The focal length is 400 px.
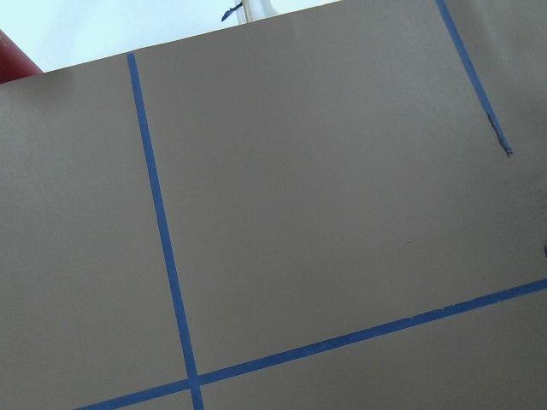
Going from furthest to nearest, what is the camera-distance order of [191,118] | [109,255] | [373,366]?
[191,118] > [109,255] > [373,366]

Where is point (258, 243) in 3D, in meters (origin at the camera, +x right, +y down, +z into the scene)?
(-0.017, 0.039, 0.440)

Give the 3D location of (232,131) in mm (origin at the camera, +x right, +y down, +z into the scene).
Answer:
(-49, -91, 474)

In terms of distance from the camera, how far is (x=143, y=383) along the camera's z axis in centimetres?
40.6

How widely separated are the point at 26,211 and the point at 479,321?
1.685 feet

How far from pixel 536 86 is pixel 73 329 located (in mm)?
601

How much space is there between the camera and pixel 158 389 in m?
0.40

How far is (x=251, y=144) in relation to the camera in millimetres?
469

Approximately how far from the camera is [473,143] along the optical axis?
18.21 inches

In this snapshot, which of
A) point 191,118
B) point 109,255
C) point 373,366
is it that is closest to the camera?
point 373,366

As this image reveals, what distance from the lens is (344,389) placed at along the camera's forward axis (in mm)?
400

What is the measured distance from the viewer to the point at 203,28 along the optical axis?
0.61 meters

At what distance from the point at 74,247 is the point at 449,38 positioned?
51.5cm

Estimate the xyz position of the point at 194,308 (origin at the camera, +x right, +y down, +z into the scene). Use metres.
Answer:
(-0.085, 0.108, 0.424)

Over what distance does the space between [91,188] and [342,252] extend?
29.6 cm

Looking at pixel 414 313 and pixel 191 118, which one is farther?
pixel 191 118

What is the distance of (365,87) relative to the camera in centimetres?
48.4

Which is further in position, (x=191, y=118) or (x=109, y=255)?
(x=191, y=118)

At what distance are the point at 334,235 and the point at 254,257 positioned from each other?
92 mm

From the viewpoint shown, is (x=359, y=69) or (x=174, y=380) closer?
(x=174, y=380)

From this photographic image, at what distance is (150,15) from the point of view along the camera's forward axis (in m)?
0.62

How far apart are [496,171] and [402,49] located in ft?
0.61

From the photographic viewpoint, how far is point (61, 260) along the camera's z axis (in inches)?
17.33
